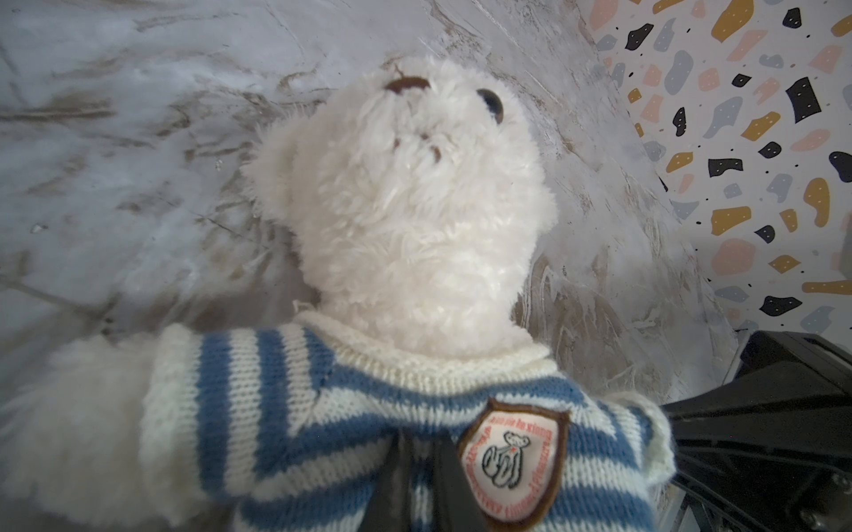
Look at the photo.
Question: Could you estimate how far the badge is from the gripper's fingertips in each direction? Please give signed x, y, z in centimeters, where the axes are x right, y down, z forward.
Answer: (2.9, -0.4, -0.3)

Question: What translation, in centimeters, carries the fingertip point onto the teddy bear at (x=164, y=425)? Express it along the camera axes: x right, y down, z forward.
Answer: (-6.3, -1.7, -2.0)

